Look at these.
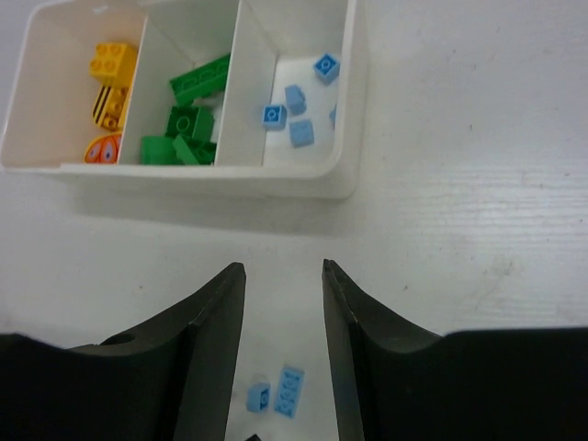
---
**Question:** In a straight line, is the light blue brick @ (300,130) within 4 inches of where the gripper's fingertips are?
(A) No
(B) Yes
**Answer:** A

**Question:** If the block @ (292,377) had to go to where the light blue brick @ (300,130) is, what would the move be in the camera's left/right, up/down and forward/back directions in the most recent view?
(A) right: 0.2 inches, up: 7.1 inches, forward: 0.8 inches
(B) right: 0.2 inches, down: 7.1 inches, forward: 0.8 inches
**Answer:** A

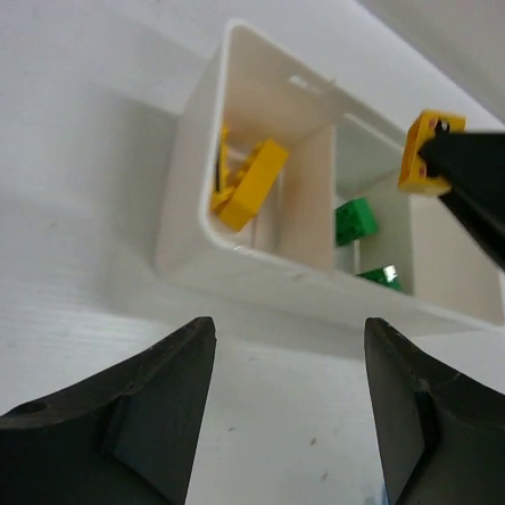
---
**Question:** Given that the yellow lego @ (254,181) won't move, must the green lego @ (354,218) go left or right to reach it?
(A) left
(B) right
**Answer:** A

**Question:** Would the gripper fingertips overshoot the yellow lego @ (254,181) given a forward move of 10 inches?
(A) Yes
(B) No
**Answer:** A

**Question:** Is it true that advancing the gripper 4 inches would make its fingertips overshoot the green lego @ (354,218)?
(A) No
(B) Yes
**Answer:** A

